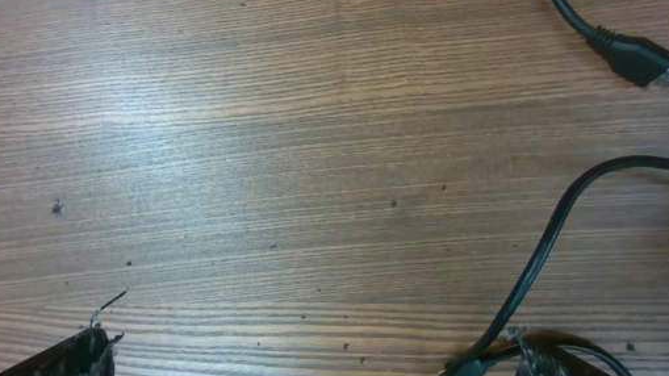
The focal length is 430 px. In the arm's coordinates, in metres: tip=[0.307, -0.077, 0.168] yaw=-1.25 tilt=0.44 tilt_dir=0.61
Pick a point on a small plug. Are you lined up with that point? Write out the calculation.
Small plug: at (638, 58)
Spot straight below the gripper: (358, 248)
Offset right in the picture: about 0.160 m
Offset up in the picture: about 0.113 m
Picture right, in the arm's axes = (cos(yaw), sin(yaw)) = (cos(-1.25), sin(-1.25)) = (0.315, -0.949)
Picture up, in the arm's axes = (-sin(yaw), cos(yaw)) = (0.949, 0.315)
Move = offset right * picture right + offset up * picture up = 0.160 * (0.315, -0.949) + 0.113 * (0.949, 0.315) = (0.158, -0.116) m
Goal = tip + move = (0.307, -0.077) + (0.158, -0.116) = (0.465, -0.193) m
Distance to move = sqrt(0.158^2 + (-0.116)^2) = 0.196 m
Lined up (within 0.02 m)? 0.196 >= 0.02, so no
